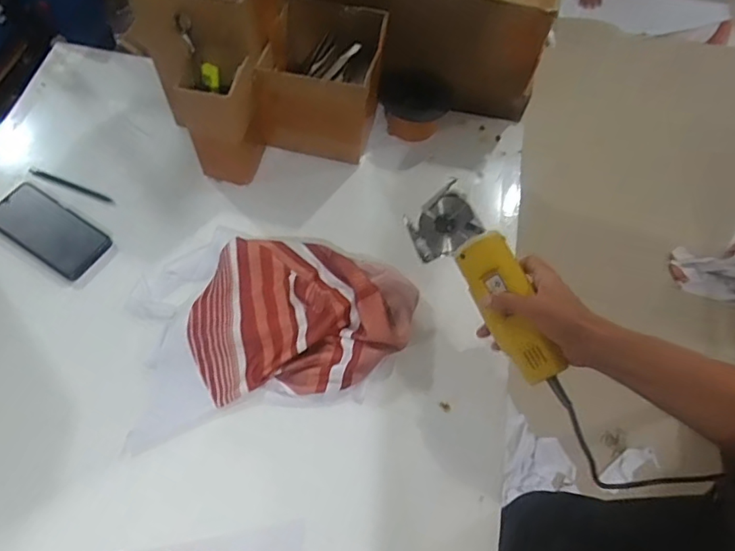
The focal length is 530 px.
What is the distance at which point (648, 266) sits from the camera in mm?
1650

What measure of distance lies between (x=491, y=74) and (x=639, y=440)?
109.0 cm

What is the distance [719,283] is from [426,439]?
142.8cm

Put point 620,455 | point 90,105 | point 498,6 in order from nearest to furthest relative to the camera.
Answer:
point 498,6
point 90,105
point 620,455

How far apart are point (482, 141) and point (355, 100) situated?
0.793 ft

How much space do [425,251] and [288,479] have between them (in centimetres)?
30.7

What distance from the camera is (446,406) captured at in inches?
25.95

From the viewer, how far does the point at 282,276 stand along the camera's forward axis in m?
0.71

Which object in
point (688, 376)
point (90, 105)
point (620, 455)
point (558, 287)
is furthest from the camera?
point (620, 455)

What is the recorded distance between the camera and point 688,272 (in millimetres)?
1665

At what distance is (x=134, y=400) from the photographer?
63.3cm

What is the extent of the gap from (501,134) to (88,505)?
75.7 centimetres

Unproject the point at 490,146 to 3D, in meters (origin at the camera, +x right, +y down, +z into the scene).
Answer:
(0.192, -0.203, 0.848)

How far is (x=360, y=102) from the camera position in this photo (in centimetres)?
71.3

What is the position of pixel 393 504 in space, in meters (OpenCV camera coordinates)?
(0.029, 0.258, 0.604)

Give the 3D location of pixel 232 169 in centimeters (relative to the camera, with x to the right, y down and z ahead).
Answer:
(-19.7, -15.4, 76.9)

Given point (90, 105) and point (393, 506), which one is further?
point (90, 105)

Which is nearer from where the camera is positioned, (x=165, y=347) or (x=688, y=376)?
(x=688, y=376)

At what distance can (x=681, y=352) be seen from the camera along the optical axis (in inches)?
19.90

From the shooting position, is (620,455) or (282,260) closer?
(282,260)

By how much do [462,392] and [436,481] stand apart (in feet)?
0.36

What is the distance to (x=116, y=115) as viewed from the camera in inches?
33.00

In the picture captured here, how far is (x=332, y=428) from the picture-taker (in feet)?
2.08
